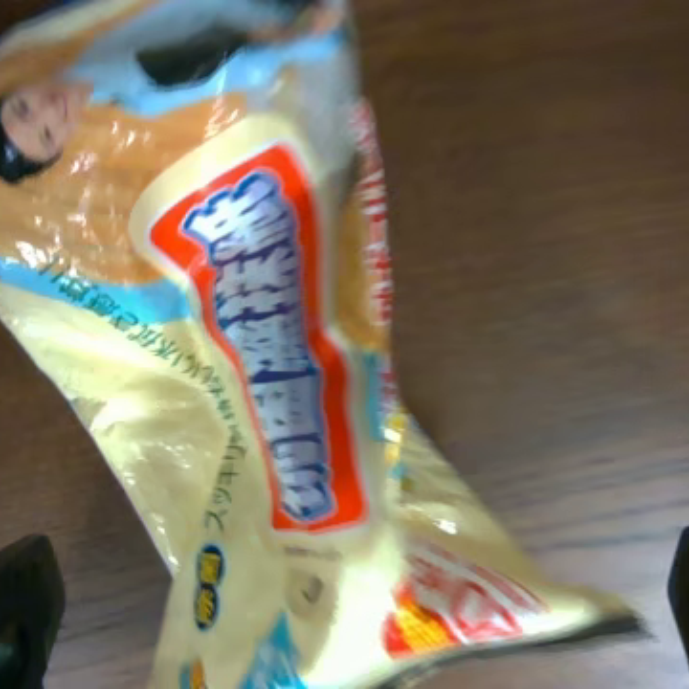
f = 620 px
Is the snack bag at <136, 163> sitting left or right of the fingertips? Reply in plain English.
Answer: Left!
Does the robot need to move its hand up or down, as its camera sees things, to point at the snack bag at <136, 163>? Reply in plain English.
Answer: Go up.
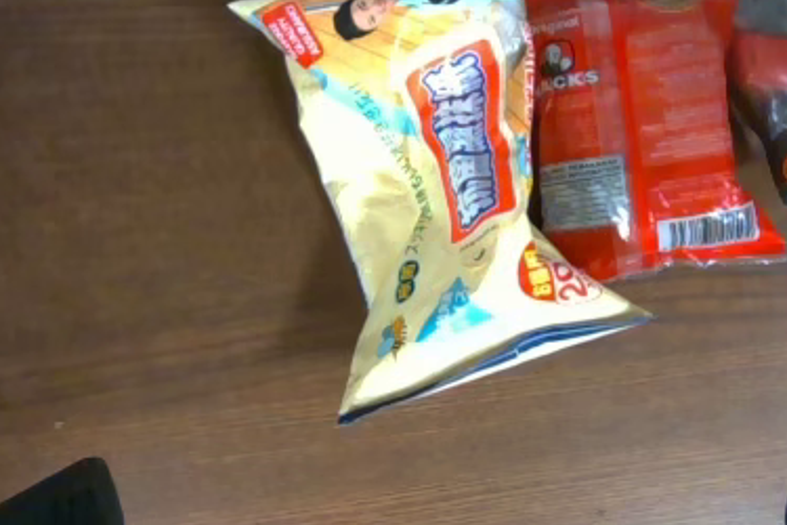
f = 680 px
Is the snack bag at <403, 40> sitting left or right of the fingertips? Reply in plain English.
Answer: Left!
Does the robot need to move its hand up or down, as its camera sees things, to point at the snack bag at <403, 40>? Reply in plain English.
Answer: Go up.
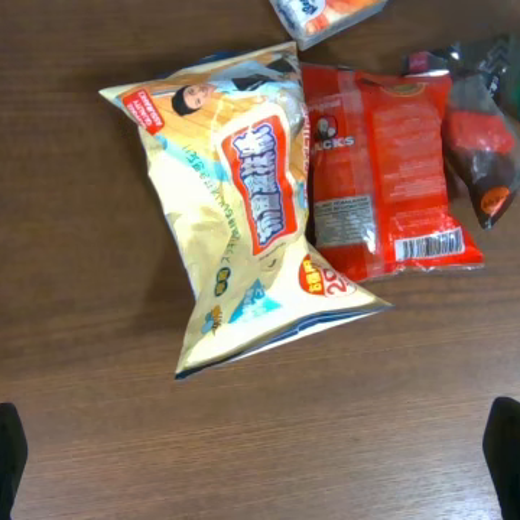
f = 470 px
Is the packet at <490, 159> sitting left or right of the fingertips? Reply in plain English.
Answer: Right!
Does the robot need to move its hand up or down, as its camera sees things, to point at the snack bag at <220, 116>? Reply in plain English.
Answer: Go up.
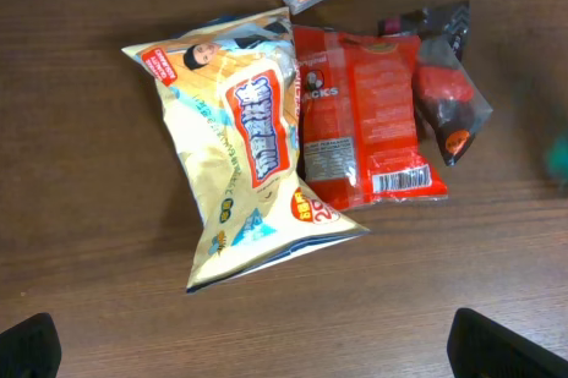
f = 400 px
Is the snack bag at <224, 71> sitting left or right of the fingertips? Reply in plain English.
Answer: Left!
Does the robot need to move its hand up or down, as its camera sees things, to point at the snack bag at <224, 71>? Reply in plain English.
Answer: Go up.
